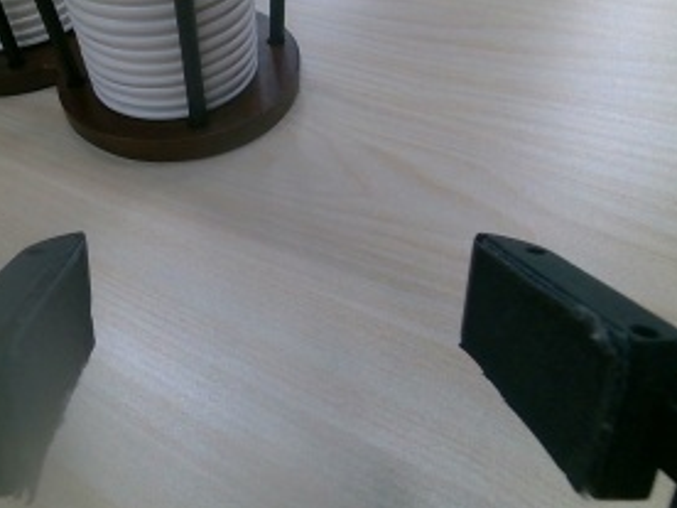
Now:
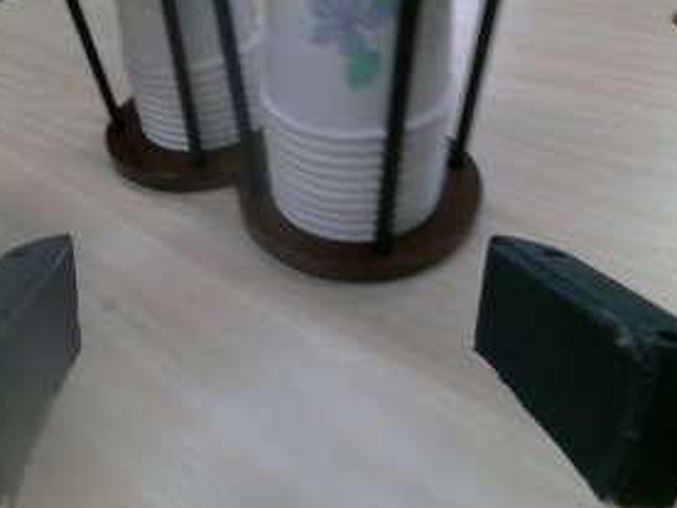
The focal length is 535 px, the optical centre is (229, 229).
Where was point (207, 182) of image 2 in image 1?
[27, 82]
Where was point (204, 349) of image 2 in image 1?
[22, 241]
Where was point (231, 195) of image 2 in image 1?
[53, 92]
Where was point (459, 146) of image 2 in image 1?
[278, 23]
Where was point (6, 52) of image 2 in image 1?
out of view
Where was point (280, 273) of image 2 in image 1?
[104, 161]
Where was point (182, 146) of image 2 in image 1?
out of view
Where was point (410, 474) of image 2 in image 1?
[223, 323]
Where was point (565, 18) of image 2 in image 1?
out of view
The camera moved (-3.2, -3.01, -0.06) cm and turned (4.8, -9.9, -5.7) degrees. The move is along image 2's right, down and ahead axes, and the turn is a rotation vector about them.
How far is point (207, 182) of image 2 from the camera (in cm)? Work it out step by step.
In image 1: (27, 82)
Lens distortion: small
Corrected for the turn = (27, 82) rotated by (-4.8, 9.9, 5.7) degrees = (142, 121)
Parallax in x = 142 − 207 = -65 px
Pixels from centre = 142 − 229 = -87 px
Depth = (focal length × move right − pixels from centre × move ahead) ÷ parallax = (535 × (-3.2) − (-87) × (-0.06)) ÷ (-65) = (-1712 − 5.22) ÷ (-65) = -1717.22 ÷ (-65) = 26.4 cm
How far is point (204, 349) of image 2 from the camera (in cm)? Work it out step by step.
In image 1: (22, 241)
Lens distortion: small
Corrected for the turn = (22, 241) rotated by (-4.8, 9.9, 5.7) degrees = (120, 269)
Parallax in x = 120 − 204 = -84 px
Pixels from centre = 120 − 229 = -109 px
Depth = (focal length × move right − pixels from centre × move ahead) ÷ parallax = (535 × (-3.2) − (-109) × (-0.06)) ÷ (-84) = (-1712 − 6.54) ÷ (-84) = -1718.54 ÷ (-84) = 20.5 cm
